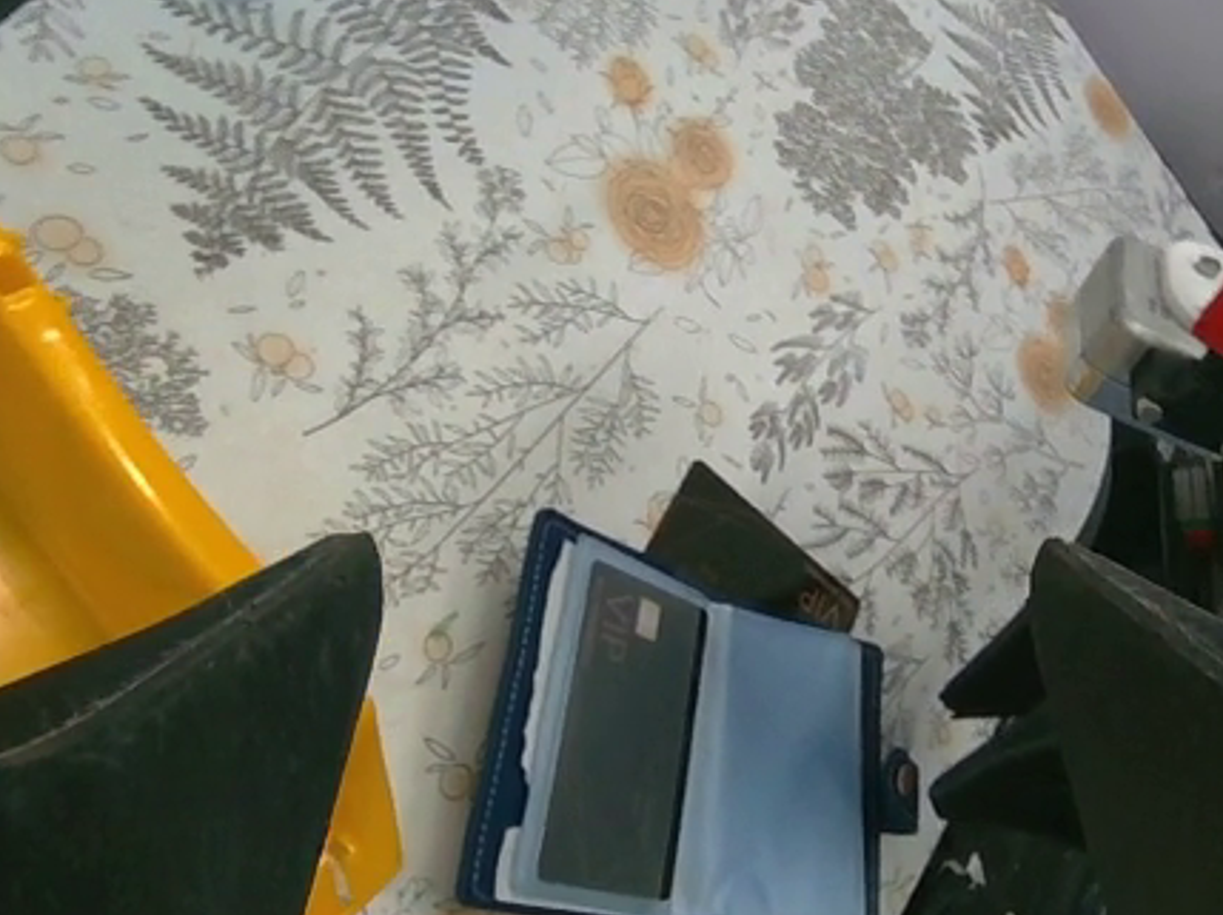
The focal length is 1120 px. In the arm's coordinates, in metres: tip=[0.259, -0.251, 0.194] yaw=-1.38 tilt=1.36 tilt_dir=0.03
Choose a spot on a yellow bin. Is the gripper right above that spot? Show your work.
Yellow bin: at (18, 517)
Where the gripper would land: (288, 736)
Error right in the picture ~ -0.071 m
Error up in the picture ~ 0.040 m
Picture right, in the arm's axes = (cos(yaw), sin(yaw)) = (cos(-1.38), sin(-1.38)) = (0.190, -0.982)
Picture up, in the arm's axes = (-sin(yaw), cos(yaw)) = (0.982, 0.190)
Move = error right * picture right + error up * picture up = -0.071 * (0.190, -0.982) + 0.040 * (0.982, 0.190) = (0.026, 0.077) m
New position = tip + move = (0.259, -0.251) + (0.026, 0.077) = (0.285, -0.174) m
Length of the move = sqrt(0.026**2 + 0.077**2) = 0.081 m
Lined up (within 0.02 m)? 0.081 >= 0.02, so no
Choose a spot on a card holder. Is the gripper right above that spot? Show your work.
Card holder: at (779, 813)
Where the gripper would land: (288, 736)
Error right in the picture ~ 0.149 m
Error up in the picture ~ -0.010 m
Picture right, in the arm's axes = (cos(yaw), sin(yaw)) = (cos(-1.38), sin(-1.38)) = (0.190, -0.982)
Picture up, in the arm's axes = (-sin(yaw), cos(yaw)) = (0.982, 0.190)
Move = error right * picture right + error up * picture up = 0.149 * (0.190, -0.982) + (-0.010) * (0.982, 0.190) = (0.018, -0.148) m
New position = tip + move = (0.259, -0.251) + (0.018, -0.148) = (0.277, -0.399) m
Length of the move = sqrt(0.018**2 + (-0.148)**2) = 0.149 m
Lined up (within 0.02 m)? 0.149 >= 0.02, so no
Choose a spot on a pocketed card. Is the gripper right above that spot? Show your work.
Pocketed card: at (628, 722)
Where the gripper would land: (288, 736)
Error right in the picture ~ 0.086 m
Error up in the picture ~ 0.010 m
Picture right, in the arm's axes = (cos(yaw), sin(yaw)) = (cos(-1.38), sin(-1.38)) = (0.190, -0.982)
Picture up, in the arm's axes = (-sin(yaw), cos(yaw)) = (0.982, 0.190)
Move = error right * picture right + error up * picture up = 0.086 * (0.190, -0.982) + 0.010 * (0.982, 0.190) = (0.026, -0.083) m
New position = tip + move = (0.259, -0.251) + (0.026, -0.083) = (0.285, -0.334) m
Length of the move = sqrt(0.026**2 + (-0.083)**2) = 0.087 m
Lined up (within 0.02 m)? 0.087 >= 0.02, so no
